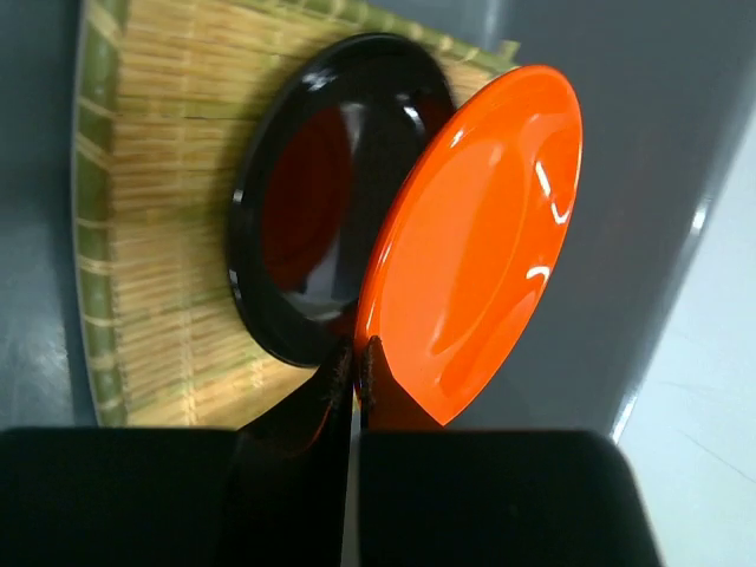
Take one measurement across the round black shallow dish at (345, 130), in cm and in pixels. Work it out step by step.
Actual size ≈ 13.7 cm
Opposite edges: (253, 337), (394, 35)
Apparent size = √((394 − 253)² + (337 − 35)²) = 333 px
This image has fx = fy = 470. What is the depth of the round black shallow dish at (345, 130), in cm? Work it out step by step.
Depth = focal length × actual size / apparent size = 470 × 13.7 / 333 = 19.3 cm
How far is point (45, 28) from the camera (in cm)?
11.7
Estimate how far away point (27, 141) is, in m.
0.121
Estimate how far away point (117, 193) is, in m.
0.137
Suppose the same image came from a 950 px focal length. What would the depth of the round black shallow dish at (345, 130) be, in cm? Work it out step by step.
Depth = focal length × actual size / apparent size = 950 × 13.7 / 333 = 39.1 cm
